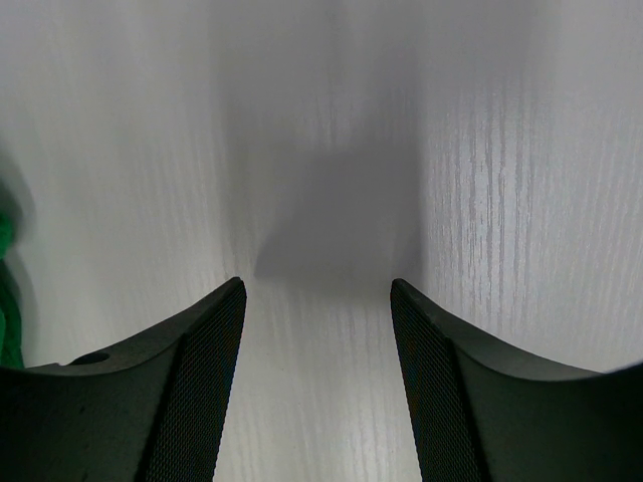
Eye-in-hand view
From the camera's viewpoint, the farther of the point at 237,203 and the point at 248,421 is the point at 248,421.
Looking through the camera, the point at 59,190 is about 15.6 centimeters away.
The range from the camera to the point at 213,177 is 14.6 centimeters.
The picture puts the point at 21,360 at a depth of 18.0 centimeters.
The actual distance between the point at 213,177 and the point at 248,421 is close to 11.3 centimeters.
